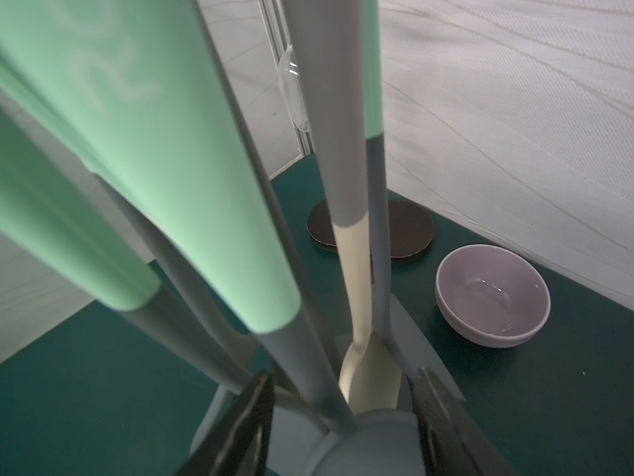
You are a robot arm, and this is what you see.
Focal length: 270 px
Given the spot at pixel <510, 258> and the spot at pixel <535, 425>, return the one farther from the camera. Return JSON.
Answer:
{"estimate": "spot at pixel <510, 258>"}
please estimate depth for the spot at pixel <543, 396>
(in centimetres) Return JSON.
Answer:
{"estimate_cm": 26.8}
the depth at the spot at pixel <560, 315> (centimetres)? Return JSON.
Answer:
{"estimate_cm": 31.4}
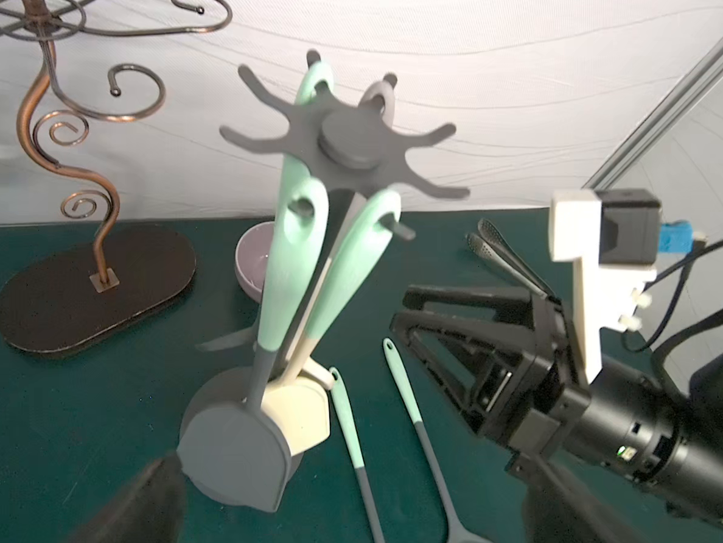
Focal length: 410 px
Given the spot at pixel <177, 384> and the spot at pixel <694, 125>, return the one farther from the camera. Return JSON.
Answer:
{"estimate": "spot at pixel <694, 125>"}
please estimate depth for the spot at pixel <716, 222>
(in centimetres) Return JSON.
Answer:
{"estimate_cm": 68.0}
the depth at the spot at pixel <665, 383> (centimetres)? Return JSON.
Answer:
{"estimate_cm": 23.8}
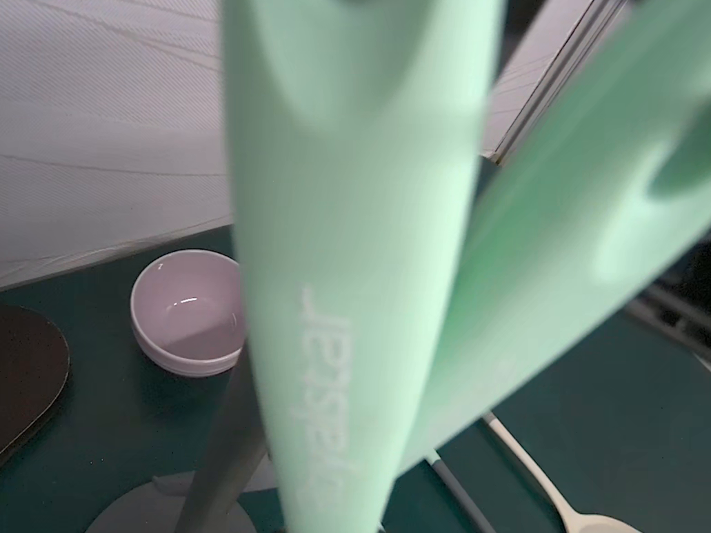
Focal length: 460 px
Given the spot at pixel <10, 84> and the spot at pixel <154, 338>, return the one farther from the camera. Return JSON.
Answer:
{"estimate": "spot at pixel <154, 338>"}
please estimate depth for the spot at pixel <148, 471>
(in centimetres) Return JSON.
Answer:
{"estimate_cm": 35.5}
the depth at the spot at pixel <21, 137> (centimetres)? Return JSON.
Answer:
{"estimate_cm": 34.0}
